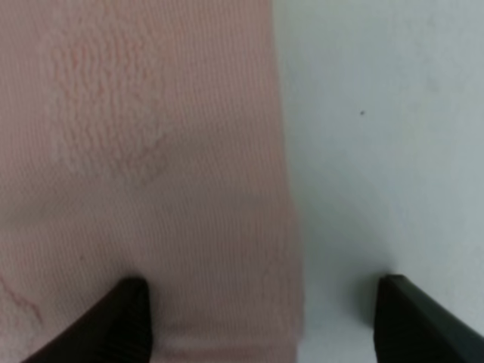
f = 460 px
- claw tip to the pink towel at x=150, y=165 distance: 45 millimeters
